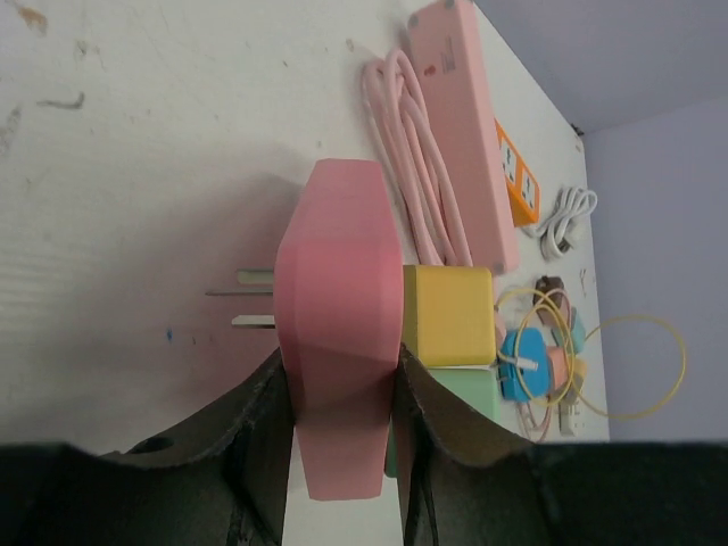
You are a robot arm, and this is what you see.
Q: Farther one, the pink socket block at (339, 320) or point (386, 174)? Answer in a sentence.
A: Of the two, the pink socket block at (339, 320) and point (386, 174), the farther is point (386, 174).
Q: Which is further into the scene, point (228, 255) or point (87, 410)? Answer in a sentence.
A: In this photo, of point (228, 255) and point (87, 410), the more distant one is point (228, 255).
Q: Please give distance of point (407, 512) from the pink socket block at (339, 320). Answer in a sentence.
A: A straight line from point (407, 512) to the pink socket block at (339, 320) would be 4.9 cm long.
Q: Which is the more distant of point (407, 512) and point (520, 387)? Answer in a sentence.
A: From the camera's viewpoint, the farther of point (407, 512) and point (520, 387) is point (520, 387).
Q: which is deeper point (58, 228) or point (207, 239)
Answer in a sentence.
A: In terms of distance to the camera, between point (58, 228) and point (207, 239) the larger belongs to point (207, 239).
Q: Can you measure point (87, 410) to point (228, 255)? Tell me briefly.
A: Between point (87, 410) and point (228, 255), the distance is 8.0 cm.
